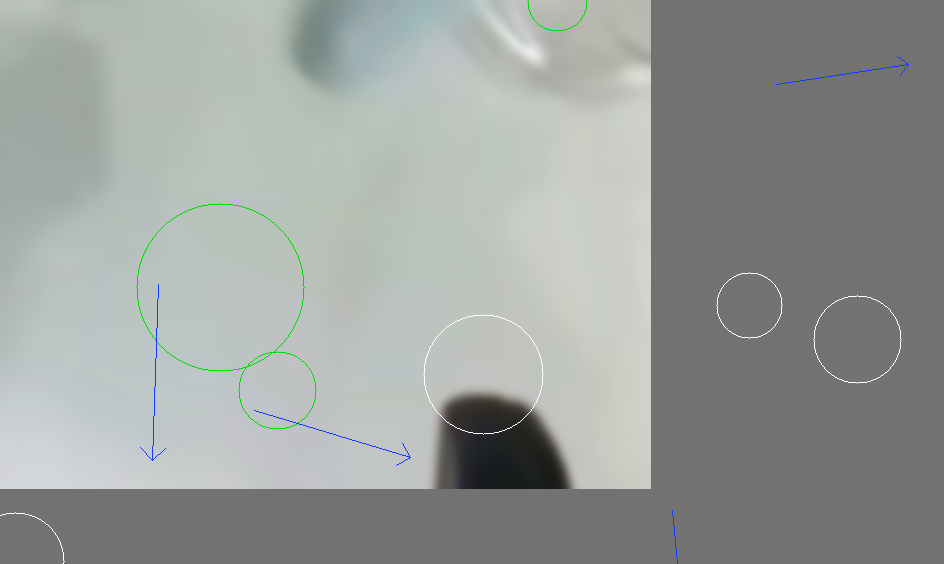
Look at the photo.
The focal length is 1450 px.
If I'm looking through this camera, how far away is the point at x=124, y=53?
0.211 metres or so.
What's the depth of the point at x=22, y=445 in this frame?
It's roughly 0.217 metres from the lens.
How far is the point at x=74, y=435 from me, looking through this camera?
Approximately 0.223 metres.
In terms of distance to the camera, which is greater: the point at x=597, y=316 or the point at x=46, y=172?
Probably the point at x=597, y=316.
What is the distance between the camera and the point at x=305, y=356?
It's 0.251 metres away.
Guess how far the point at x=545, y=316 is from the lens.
0.289 metres, roughly.
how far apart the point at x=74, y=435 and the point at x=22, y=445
My estimate is 0.009 metres.
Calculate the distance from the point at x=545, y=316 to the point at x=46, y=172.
The distance is about 0.119 metres.
